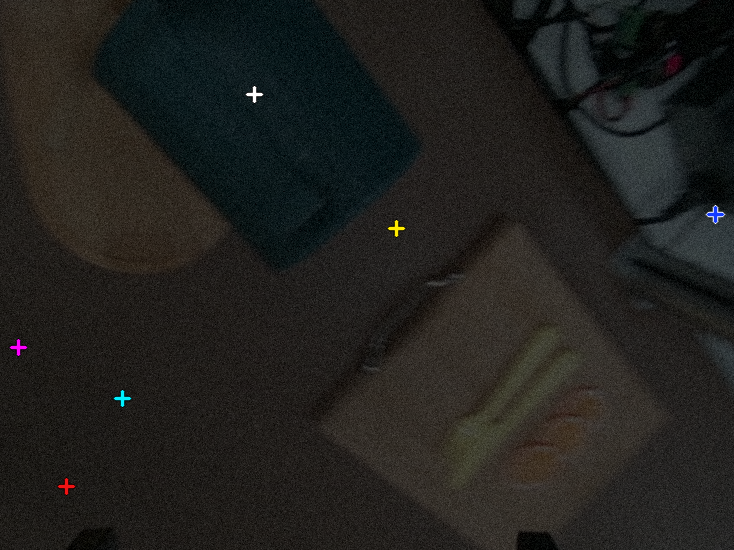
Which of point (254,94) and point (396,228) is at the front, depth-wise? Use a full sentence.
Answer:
Of point (254,94) and point (396,228), the shallower in depth is point (254,94).
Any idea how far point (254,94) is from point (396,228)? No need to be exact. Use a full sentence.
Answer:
The straight-line distance between point (254,94) and point (396,228) is 0.34 meters.
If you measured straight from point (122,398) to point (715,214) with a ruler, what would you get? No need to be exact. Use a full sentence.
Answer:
The distance separating point (122,398) and point (715,214) is roughly 0.59 meters.
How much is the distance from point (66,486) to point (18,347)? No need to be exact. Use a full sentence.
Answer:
From point (66,486) to point (18,347) it is 0.12 meters.
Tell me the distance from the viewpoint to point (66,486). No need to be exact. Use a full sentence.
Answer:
The camera depth at point (66,486) is 0.50 meters.
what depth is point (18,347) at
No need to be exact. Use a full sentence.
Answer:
Measured from the camera, point (18,347) is 0.46 meters away.
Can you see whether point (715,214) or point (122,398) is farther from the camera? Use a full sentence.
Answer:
Of point (715,214) and point (122,398), the camera is farther from point (715,214).
